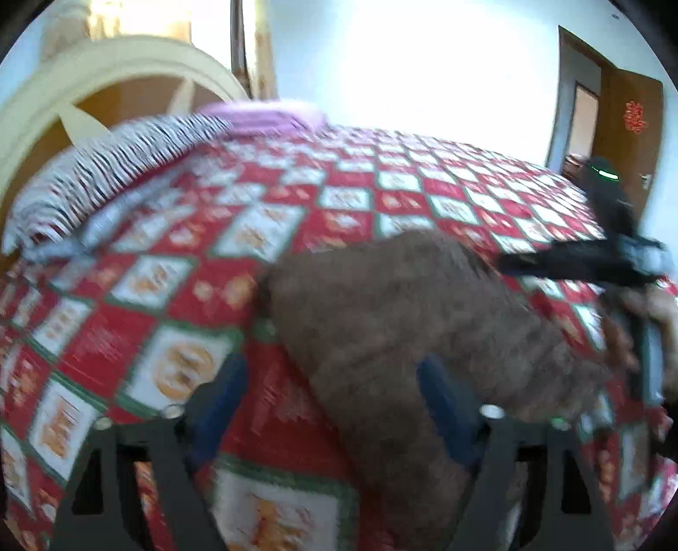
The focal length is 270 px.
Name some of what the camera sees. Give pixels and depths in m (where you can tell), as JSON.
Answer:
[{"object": "red checked bedspread", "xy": [172, 304], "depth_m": 0.215}, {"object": "folded pink blanket", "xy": [268, 117], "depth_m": 0.854}, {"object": "brown striped knit garment", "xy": [404, 322], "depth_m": 0.173}, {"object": "brown door", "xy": [626, 134]}, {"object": "striped pillow", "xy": [120, 165], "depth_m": 0.310}]

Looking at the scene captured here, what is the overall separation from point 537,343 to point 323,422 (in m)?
0.168

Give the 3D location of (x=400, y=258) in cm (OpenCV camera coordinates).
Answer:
(5.3, -1.5, 22.7)

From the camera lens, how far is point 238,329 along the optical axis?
0.203 meters

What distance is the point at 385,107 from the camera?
1.825 meters

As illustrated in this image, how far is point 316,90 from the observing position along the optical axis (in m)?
1.780

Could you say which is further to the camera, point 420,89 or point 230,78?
point 420,89

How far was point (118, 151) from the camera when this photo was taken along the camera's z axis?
0.308 m

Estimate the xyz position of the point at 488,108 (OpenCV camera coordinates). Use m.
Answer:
(1.265, -1.416, 1.669)

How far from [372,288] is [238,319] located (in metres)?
0.113

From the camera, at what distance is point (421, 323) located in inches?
6.77

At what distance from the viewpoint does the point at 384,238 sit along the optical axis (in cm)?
25.5

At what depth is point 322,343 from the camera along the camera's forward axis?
165mm

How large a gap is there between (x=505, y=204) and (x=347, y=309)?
52.4cm

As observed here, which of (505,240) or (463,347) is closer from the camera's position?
(463,347)

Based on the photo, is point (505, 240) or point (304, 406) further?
point (505, 240)

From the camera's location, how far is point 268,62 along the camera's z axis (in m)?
1.251

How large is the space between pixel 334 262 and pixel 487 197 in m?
0.481
